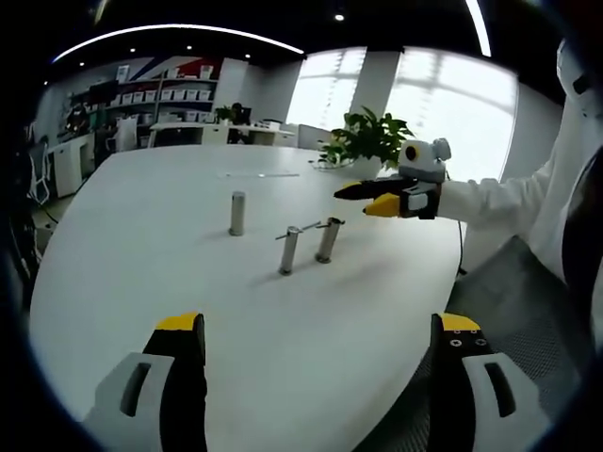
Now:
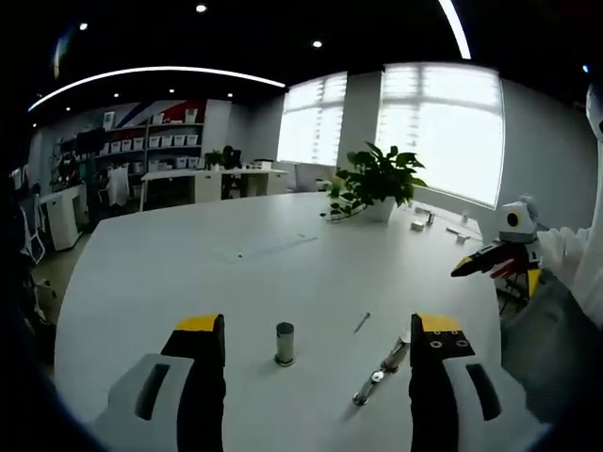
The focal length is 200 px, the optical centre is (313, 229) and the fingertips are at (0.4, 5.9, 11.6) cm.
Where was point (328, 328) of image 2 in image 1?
[280, 223]
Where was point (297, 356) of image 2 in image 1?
[246, 231]
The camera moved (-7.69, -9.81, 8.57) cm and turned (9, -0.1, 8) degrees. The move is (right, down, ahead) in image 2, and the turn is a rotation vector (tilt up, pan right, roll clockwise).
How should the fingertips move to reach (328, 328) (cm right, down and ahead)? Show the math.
Same point in image 1: (280, 223)
Lens distortion: too large to triangulate
Depth by eye ≈ 28.1 cm
Right of the camera ≈ 2.2 cm
Down from the camera ≈ 15.2 cm
From the fingertips = (right, down, depth) − fingertips = (2.2, 15.2, 28.1) − (0.4, 5.9, 11.6) = (1.8, 9.3, 16.5) cm
Between the fingers? no
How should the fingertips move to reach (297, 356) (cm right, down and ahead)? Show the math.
Same point in image 1: (246, 231)
Lens distortion: too large to triangulate
Depth by eye ≈ 22.4 cm
Right of the camera ≈ -2.2 cm
Down from the camera ≈ 16.7 cm
From the fingertips = (right, down, depth) − fingertips = (-2.2, 16.7, 22.4) − (0.4, 5.9, 11.6) = (-2.6, 10.8, 10.8) cm
Between the fingers? no
